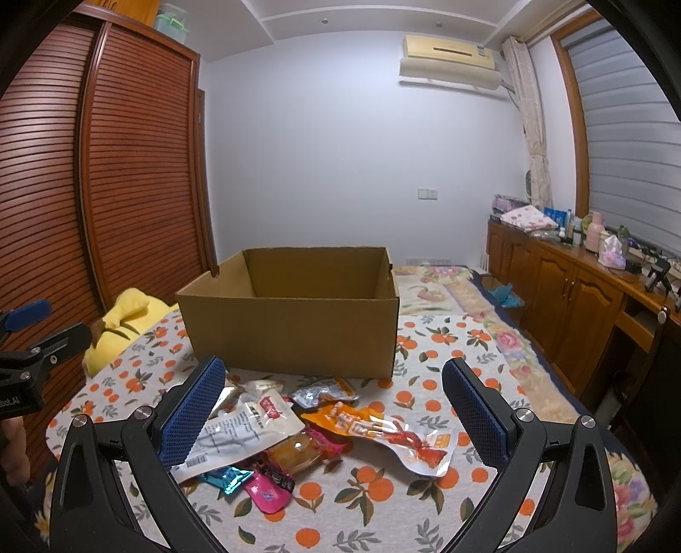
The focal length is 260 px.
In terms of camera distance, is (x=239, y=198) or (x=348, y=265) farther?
(x=239, y=198)

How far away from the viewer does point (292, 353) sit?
32.9 cm

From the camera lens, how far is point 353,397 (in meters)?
0.29

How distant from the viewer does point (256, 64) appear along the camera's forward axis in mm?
1676

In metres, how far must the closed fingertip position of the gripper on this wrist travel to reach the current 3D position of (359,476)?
0.17

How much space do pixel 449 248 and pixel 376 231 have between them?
2.174 feet

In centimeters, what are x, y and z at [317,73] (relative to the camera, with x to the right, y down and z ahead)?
(-13.2, -174.5, 168.5)

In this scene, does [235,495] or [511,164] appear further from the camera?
[511,164]

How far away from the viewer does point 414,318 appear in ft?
1.55

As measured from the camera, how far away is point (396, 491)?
0.18 meters

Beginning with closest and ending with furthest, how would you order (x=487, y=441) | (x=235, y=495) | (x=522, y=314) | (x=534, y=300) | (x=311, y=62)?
(x=487, y=441), (x=235, y=495), (x=534, y=300), (x=522, y=314), (x=311, y=62)

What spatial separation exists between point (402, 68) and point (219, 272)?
2.07 meters

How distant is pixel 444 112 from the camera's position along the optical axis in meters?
1.69

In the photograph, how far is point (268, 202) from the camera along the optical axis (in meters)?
2.15

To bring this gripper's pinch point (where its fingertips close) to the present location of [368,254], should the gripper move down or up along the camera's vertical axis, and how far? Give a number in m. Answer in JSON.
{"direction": "up", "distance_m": 0.090}

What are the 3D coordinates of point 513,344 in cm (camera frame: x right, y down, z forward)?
(64.4, 22.3, 75.7)

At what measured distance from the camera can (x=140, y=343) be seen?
0.40 meters

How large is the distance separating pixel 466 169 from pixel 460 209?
1.170 ft

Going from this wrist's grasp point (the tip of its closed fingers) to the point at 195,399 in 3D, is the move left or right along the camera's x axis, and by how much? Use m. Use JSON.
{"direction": "left", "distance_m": 0.050}

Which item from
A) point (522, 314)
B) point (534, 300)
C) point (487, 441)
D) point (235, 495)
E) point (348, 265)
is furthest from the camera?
point (522, 314)

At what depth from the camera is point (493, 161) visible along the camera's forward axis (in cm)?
177.0

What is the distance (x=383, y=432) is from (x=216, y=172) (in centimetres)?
246.0

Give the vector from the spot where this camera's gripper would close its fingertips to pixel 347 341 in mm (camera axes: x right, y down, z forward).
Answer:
(16, 35, 182)

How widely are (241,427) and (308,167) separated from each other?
82.38 inches

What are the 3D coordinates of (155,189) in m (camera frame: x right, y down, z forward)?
(-0.770, -0.400, 0.896)

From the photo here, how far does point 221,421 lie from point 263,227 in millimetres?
2157
